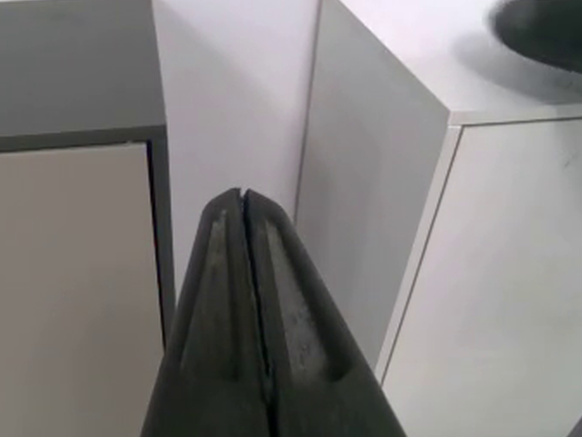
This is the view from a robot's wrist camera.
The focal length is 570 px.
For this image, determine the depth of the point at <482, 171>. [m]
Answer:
0.357 m
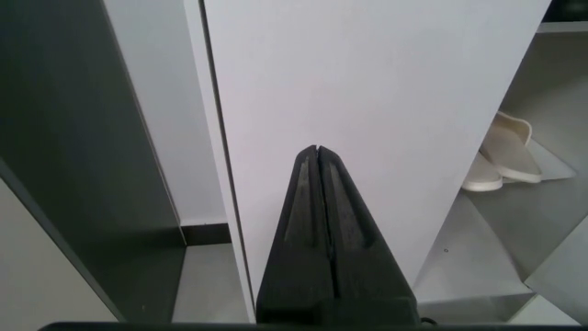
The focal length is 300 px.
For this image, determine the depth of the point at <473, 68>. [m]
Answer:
0.211 m
